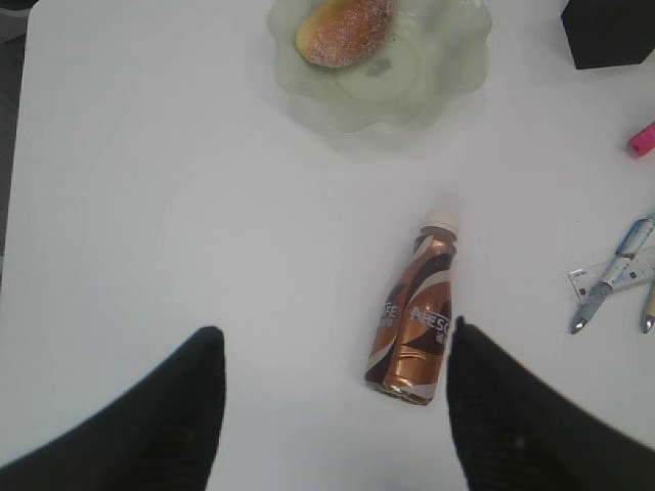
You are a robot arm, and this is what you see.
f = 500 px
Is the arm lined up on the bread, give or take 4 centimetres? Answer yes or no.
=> No
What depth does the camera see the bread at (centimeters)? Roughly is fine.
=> Around 49 centimetres.
